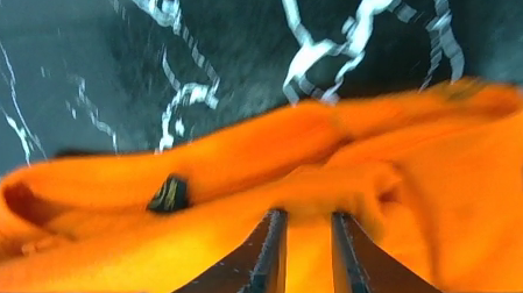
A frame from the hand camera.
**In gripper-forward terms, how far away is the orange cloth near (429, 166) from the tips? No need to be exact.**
1 cm

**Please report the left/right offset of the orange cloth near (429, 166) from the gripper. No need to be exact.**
right by 4 cm

